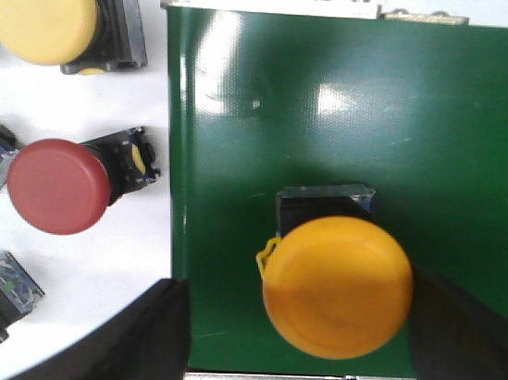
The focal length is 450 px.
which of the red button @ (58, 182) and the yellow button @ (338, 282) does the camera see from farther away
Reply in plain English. The more distant is the red button.
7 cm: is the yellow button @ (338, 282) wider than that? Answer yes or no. No
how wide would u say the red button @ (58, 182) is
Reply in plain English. Roughly 3.7 cm.
